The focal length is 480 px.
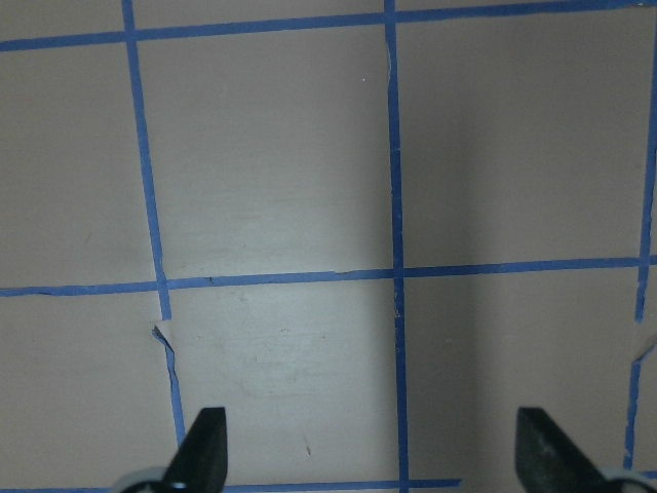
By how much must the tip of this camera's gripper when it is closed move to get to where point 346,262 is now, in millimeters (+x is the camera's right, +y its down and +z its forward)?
(3, -43, 317)

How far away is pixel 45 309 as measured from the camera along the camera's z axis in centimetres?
49.5

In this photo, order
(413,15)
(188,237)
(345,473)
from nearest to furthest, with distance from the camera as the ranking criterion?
(413,15), (188,237), (345,473)

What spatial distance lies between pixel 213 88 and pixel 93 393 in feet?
1.13

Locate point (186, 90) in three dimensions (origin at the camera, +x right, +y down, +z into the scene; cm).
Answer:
(-13.7, -14.9, 44.9)

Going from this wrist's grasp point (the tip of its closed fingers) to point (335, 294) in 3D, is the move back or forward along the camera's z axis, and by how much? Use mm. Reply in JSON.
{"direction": "forward", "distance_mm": 324}

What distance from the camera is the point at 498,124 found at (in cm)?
44.8

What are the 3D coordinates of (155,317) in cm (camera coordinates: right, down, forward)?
(-18.2, 7.2, 49.4)

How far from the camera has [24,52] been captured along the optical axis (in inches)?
17.56

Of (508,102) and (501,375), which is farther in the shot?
(501,375)

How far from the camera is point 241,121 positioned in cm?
45.3

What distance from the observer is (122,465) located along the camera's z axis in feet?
1.73

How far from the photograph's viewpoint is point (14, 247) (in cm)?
48.3

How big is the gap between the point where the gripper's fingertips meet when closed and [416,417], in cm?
37.7

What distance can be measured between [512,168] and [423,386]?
239 mm

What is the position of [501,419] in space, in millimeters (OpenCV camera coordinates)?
(181, 182, 506)

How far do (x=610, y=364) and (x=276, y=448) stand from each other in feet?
1.19

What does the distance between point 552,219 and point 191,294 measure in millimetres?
367

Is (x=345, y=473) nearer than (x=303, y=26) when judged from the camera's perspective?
No

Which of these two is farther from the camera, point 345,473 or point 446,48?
point 345,473

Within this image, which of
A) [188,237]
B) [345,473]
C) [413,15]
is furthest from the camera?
[345,473]

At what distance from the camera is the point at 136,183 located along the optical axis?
46.7 centimetres

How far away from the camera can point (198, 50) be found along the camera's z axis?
1.449ft

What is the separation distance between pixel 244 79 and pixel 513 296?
337 mm

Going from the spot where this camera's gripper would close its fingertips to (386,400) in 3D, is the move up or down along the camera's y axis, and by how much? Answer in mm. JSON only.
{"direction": "down", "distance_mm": 103}

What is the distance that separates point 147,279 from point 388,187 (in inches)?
10.27

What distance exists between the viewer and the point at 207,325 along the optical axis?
19.44 inches
